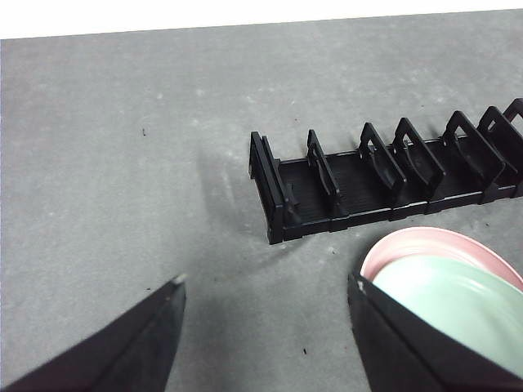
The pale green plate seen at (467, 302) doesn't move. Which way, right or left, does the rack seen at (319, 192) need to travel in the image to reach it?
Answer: right
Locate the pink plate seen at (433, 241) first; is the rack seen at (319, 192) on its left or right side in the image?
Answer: left
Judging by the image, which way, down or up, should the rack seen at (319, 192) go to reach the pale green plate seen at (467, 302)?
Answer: down
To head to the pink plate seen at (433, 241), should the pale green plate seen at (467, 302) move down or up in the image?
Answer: up
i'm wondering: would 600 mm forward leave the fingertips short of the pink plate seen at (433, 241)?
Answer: no
